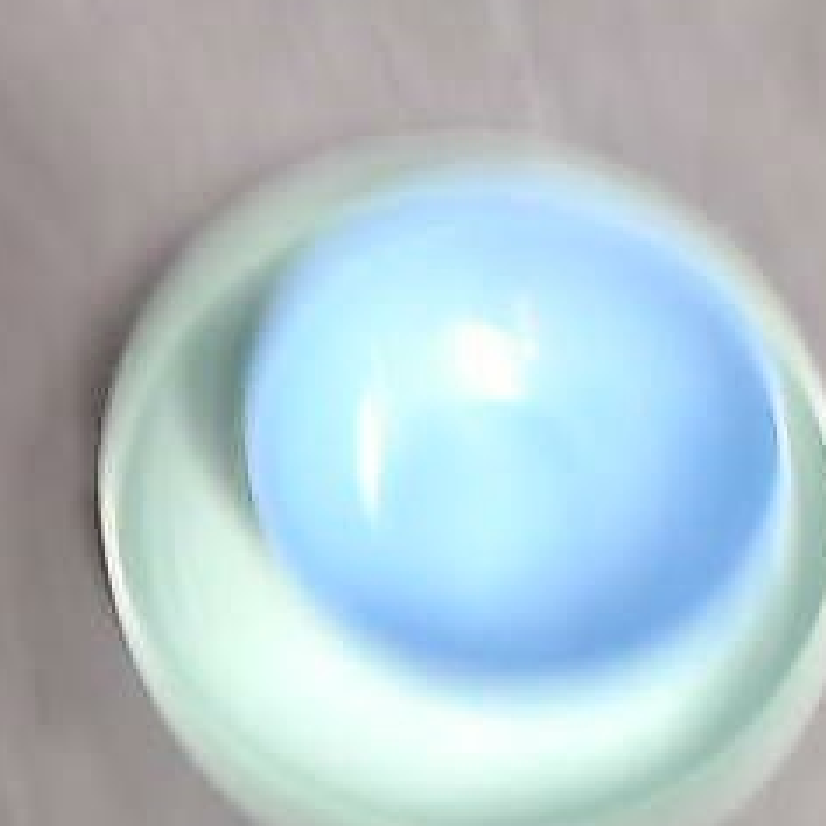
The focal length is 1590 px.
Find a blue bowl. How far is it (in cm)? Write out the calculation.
Pixel: (516, 421)
Edge pixels: (246, 421), (782, 421)
Size in pixels = 782 - 246 = 536 px
Real size: about 14.1 cm
Depth = focal length * real size / size in pixels = 1590 * 14.1 / 536 = 41.8 cm
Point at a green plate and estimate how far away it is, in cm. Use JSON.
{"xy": [439, 789], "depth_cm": 42.2}
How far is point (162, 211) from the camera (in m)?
0.448
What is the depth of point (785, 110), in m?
0.478
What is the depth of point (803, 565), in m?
0.443
